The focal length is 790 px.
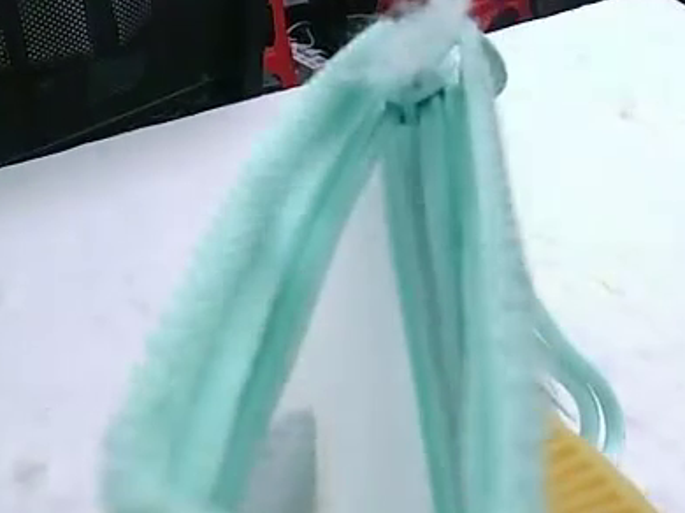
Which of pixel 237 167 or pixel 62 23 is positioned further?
pixel 62 23

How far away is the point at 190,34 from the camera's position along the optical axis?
2.181ft

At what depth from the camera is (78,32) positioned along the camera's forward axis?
0.598 metres

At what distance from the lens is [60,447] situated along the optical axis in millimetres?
318

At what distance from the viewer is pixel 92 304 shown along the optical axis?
385 millimetres

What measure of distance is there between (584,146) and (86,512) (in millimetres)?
362

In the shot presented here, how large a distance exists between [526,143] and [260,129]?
17.1 centimetres

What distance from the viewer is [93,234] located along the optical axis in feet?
1.409

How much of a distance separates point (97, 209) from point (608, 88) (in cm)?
35.9

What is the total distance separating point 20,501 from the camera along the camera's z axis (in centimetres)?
29.9

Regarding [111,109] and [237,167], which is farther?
[111,109]

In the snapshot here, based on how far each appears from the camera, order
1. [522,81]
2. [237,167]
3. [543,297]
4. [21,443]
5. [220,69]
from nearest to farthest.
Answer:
[21,443] < [543,297] < [237,167] < [522,81] < [220,69]

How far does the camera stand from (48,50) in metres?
0.596

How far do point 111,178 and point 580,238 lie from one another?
0.271m

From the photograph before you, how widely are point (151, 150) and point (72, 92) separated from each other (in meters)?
0.176

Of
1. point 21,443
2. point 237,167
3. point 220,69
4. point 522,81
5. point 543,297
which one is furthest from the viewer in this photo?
point 220,69

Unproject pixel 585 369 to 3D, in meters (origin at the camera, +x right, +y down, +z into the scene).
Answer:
(0.105, 0.049, 0.340)

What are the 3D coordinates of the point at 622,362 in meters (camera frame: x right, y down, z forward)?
(0.126, 0.048, 0.353)

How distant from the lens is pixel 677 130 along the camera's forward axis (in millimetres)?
518

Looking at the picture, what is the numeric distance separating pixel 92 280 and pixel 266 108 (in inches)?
7.66

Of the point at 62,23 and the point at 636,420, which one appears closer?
the point at 636,420

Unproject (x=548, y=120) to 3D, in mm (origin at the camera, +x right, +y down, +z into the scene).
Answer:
(138, -91, 528)

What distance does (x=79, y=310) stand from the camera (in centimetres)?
38.3
